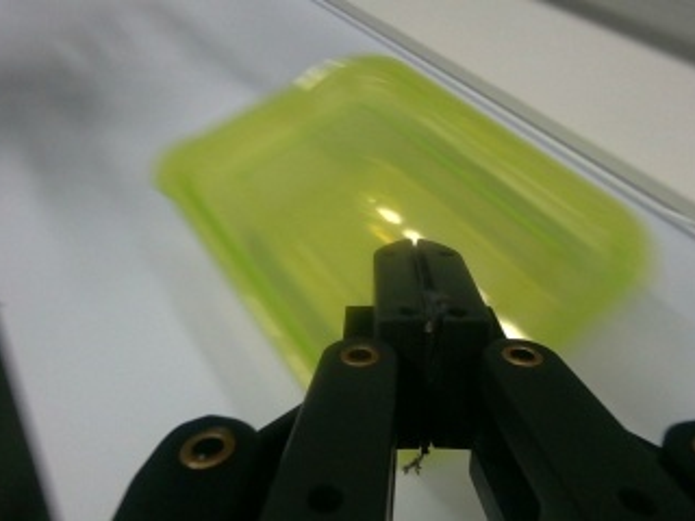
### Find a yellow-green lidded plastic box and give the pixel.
[396, 205]

